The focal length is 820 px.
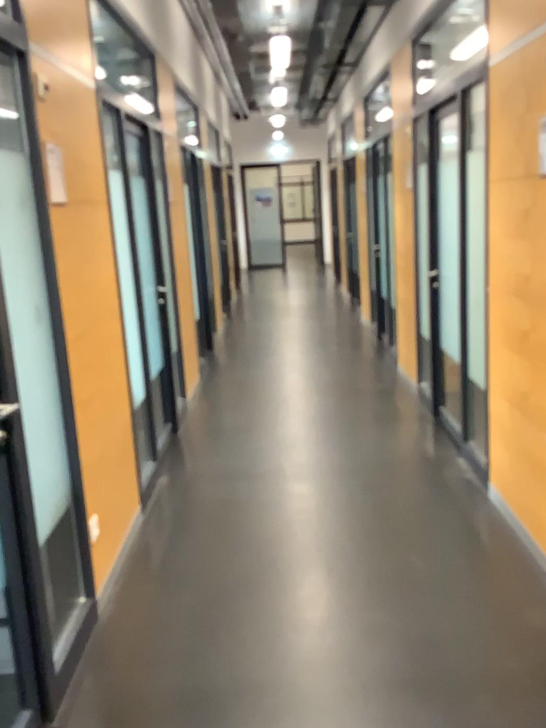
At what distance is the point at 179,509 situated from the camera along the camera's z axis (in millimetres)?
4320

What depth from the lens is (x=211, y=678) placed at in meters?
2.72

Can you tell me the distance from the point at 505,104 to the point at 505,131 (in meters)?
0.11

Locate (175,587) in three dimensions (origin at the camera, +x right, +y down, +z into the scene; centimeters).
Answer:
(-40, 93, 341)

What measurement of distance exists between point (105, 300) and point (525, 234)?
6.01 ft

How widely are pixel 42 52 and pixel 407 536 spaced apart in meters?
2.53

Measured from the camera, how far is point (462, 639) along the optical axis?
2.84 metres

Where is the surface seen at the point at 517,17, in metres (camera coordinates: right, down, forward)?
(0.97, -1.37, 3.25)

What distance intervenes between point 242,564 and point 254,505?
0.71 m

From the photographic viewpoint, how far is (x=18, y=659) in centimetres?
237

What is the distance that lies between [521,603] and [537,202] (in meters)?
1.54

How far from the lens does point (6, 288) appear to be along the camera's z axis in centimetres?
254

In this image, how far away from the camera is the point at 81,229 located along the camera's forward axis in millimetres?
3422

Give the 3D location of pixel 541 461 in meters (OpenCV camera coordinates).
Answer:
(1.06, 0.39, 3.20)

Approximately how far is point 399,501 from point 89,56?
8.44 feet

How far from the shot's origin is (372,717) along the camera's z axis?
7.99ft

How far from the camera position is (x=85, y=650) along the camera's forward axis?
2.96 metres

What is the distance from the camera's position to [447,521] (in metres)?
3.91
